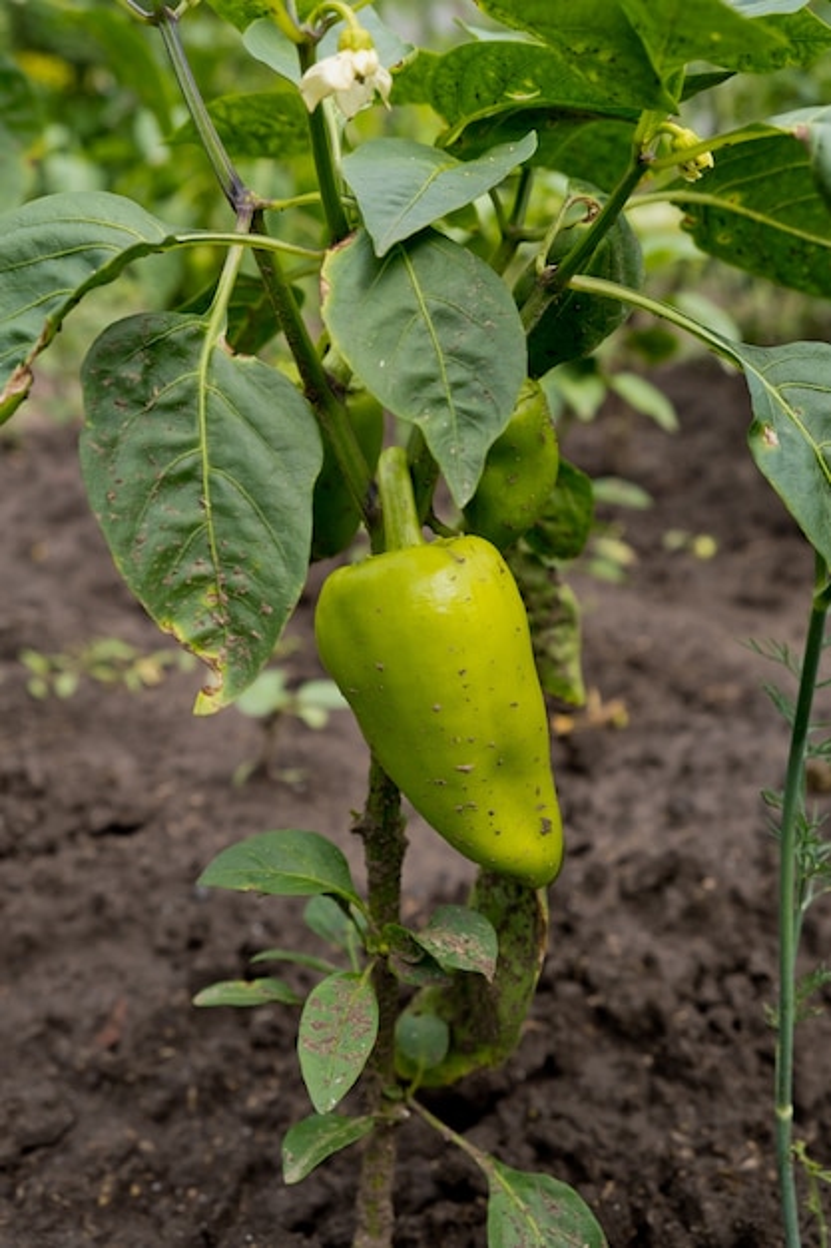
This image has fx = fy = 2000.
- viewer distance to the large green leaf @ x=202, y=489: 56.8cm.
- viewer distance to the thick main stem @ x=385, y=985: 68.2cm.
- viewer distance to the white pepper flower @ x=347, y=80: 54.2cm.
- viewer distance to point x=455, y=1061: 73.9cm.
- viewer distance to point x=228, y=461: 57.0cm.
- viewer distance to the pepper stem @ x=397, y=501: 59.5cm.
